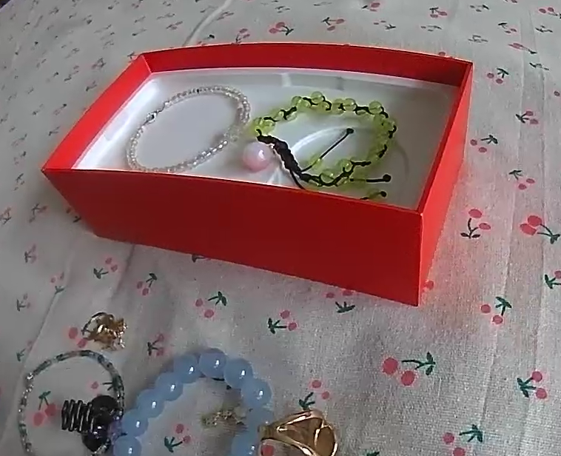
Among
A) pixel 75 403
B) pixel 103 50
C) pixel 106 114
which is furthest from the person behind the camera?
pixel 103 50

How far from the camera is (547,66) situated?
0.235 metres

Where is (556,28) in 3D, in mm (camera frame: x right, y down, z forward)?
(184, -162, 268)

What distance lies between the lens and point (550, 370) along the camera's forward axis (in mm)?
139

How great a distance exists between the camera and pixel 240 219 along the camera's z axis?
0.171 meters

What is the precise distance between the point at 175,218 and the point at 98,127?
8.3cm

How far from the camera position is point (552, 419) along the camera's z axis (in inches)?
5.05

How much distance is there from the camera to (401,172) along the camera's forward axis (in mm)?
165

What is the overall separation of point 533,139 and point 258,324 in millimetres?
165

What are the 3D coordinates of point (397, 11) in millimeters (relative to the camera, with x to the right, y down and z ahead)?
(73, -159, 293)

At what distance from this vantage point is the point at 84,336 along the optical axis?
0.205 metres

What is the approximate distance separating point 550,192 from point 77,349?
23.5 cm

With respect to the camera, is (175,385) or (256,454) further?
(175,385)

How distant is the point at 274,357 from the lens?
172 mm

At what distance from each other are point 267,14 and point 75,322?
9.59 inches

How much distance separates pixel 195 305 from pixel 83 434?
75mm

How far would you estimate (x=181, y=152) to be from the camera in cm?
20.8

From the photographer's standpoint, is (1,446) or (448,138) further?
(1,446)

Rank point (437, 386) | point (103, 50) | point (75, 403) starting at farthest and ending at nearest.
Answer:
point (103, 50) > point (75, 403) > point (437, 386)

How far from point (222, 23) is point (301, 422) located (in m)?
0.293

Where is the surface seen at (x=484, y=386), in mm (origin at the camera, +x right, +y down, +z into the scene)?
(72, 53, 142)

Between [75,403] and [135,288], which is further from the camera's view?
[135,288]

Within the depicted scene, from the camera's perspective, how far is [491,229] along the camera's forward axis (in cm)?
18.2
